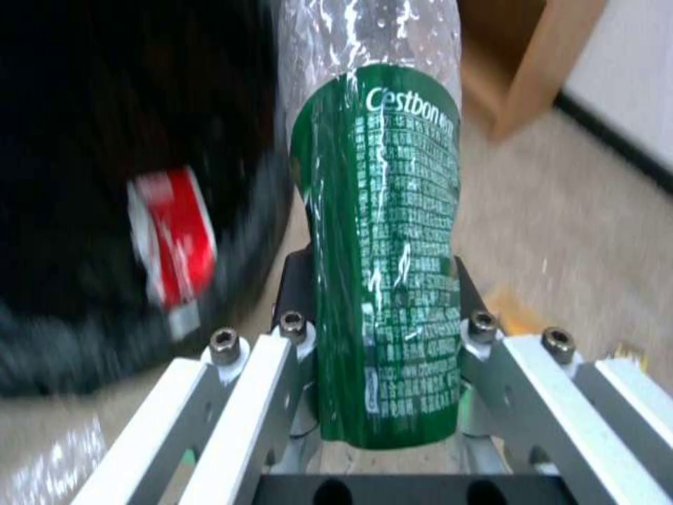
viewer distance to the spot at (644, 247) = 69.6 centimetres
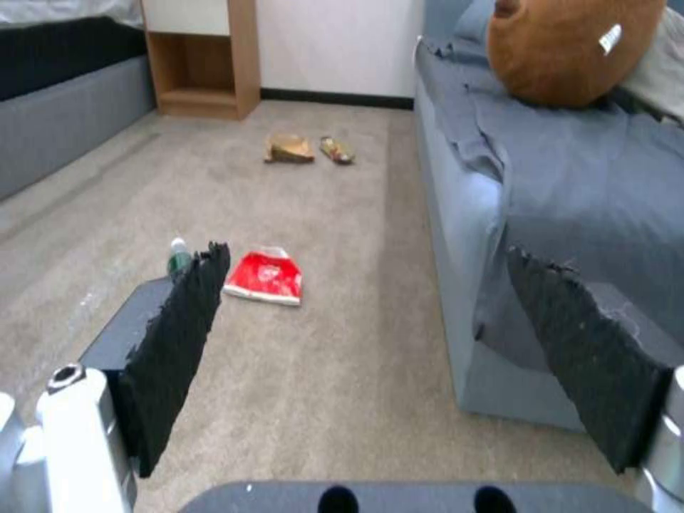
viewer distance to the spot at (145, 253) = 86.4 centimetres
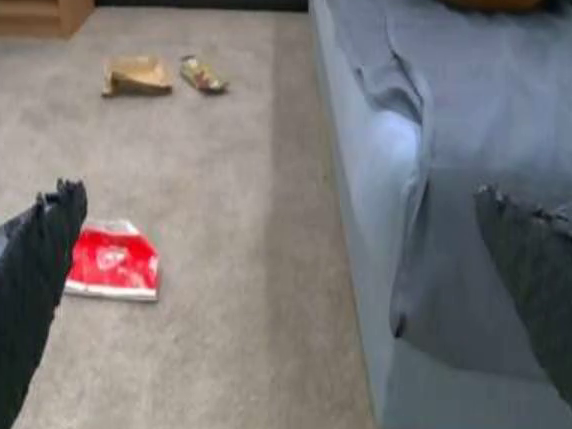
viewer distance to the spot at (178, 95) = 128.6 centimetres
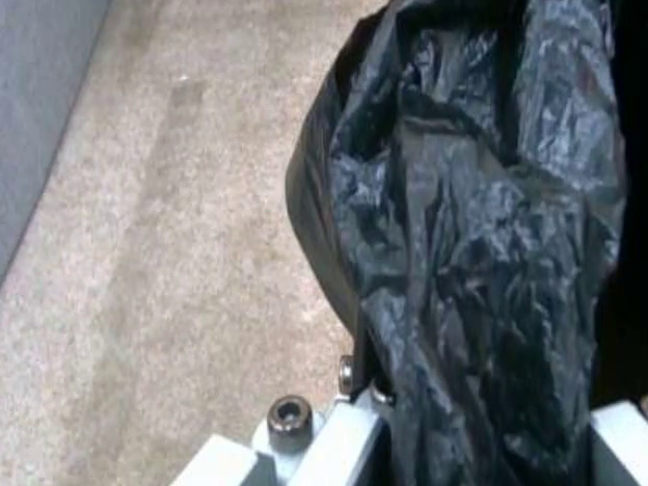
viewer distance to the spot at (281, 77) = 77.9 centimetres
